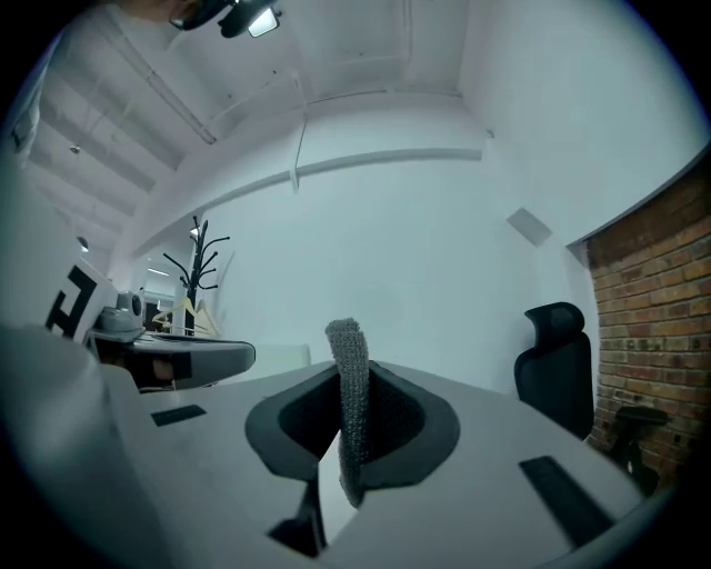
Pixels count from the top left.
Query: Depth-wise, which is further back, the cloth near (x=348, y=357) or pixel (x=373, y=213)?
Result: pixel (x=373, y=213)
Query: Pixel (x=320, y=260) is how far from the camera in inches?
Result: approx. 34.7 in
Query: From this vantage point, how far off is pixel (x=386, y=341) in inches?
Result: approx. 28.7 in
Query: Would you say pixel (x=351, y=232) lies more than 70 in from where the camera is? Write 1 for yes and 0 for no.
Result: 0
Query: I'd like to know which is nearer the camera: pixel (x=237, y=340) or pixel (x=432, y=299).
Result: pixel (x=432, y=299)
